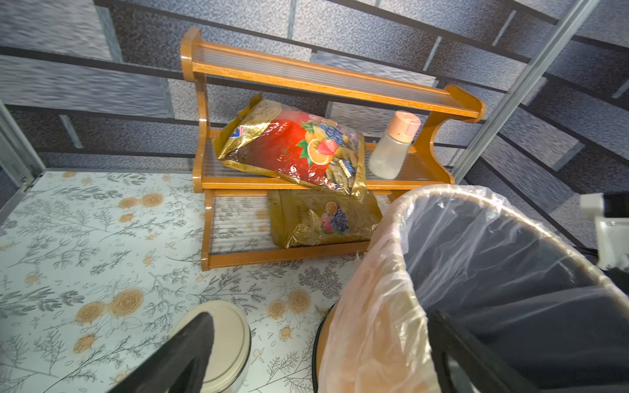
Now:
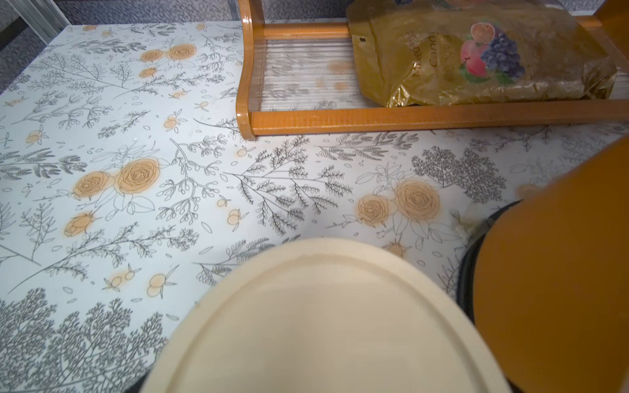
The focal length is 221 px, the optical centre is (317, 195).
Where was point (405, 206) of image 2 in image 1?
[293, 305]
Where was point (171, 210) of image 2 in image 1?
[154, 324]
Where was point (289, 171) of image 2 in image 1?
[230, 289]
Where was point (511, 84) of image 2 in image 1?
[343, 234]
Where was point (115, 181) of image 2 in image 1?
[109, 308]
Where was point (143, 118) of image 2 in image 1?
[126, 257]
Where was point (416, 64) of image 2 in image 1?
[300, 225]
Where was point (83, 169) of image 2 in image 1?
[81, 301]
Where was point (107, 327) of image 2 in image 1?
out of view
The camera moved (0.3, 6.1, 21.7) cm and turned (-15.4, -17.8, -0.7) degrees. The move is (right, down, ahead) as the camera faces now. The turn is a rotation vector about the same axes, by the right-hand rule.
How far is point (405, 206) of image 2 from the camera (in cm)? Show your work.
Same point in image 1: (293, 305)
Lens distortion: small, but non-square pixels can throw off triangulation
Depth ~ 19.5 cm
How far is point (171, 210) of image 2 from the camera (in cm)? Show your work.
Same point in image 1: (154, 324)
Lens distortion: small, but non-square pixels can throw off triangulation
Depth ~ 19.2 cm
